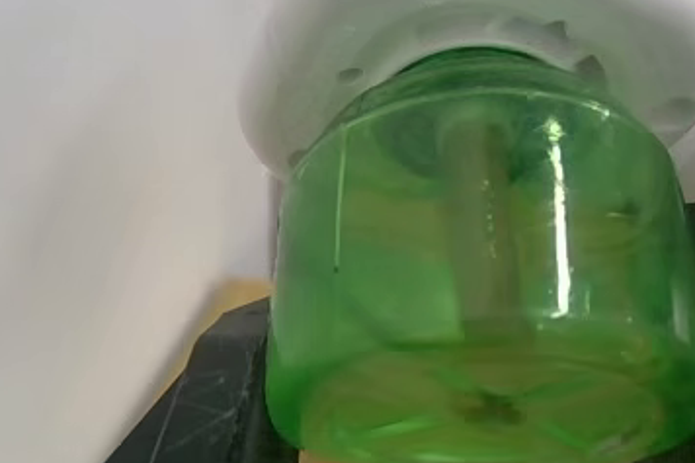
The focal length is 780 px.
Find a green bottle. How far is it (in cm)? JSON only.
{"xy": [490, 315], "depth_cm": 6.0}
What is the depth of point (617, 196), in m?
0.07
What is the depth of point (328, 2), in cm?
7.3
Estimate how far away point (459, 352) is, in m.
0.06
